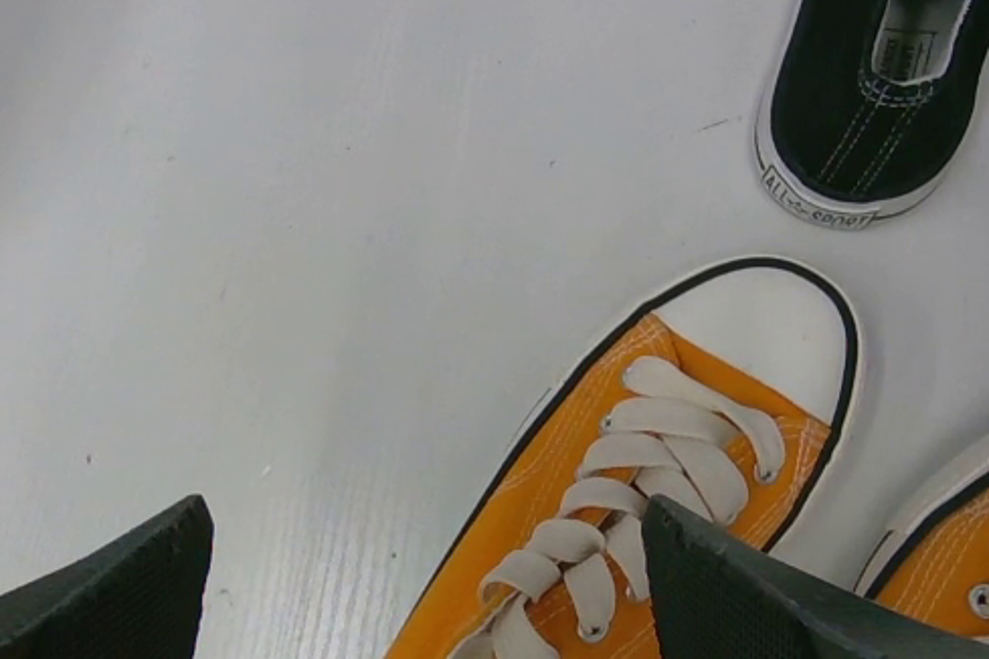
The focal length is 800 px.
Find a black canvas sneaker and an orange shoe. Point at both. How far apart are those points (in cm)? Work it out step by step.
Black canvas sneaker: at (870, 100), depth ≈ 21.5 cm
Orange shoe: at (712, 403), depth ≈ 22.6 cm
Offset in the image plane ≈ 9.2 cm
Depth offset = 22.6 - 21.5 = 1.1 cm
Distance = √(offset in the image plane² + depth offset²) = √(9.2² + 1.1²) = 9.3 cm
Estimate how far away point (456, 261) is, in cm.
30.9
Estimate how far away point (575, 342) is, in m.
0.290
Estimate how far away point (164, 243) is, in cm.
34.1
